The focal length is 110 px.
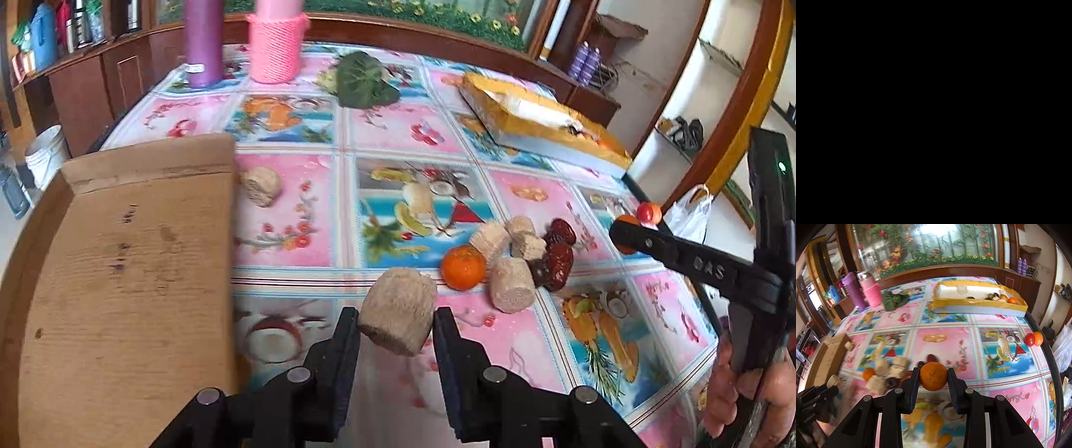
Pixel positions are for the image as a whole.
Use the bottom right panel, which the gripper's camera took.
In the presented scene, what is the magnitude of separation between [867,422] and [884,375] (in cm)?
15.5

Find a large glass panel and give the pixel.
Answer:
(937,243)

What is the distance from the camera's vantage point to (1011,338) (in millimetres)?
198

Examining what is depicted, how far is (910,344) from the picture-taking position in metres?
0.234

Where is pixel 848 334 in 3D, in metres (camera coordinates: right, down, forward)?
(-0.337, -0.034, 0.328)

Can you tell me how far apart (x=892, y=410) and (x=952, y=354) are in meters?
0.164

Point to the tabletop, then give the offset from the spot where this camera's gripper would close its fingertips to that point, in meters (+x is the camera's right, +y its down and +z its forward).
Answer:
[942,343], offset (0.021, -0.036, 0.093)

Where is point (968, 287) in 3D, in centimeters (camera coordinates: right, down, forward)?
(14.4, -21.7, 35.8)

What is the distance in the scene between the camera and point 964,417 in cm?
12.4

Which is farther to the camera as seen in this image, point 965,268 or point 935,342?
point 965,268

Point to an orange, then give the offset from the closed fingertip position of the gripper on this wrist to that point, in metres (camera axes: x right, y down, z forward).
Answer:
(933, 376), offset (0.000, -0.003, -0.028)

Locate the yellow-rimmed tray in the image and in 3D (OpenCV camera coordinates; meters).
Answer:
(977, 306), at (0.117, -0.095, 0.246)

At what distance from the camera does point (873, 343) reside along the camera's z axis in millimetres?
262

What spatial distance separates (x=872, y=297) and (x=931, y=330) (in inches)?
13.80

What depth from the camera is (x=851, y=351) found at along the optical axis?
0.847ft

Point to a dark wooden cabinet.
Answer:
(951, 273)

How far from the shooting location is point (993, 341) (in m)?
0.202

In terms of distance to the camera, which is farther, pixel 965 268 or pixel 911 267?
pixel 911 267

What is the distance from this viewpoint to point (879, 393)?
149 millimetres

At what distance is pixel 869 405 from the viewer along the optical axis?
0.052m

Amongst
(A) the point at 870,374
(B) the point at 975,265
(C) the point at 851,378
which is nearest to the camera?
(A) the point at 870,374

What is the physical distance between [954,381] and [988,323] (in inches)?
8.35
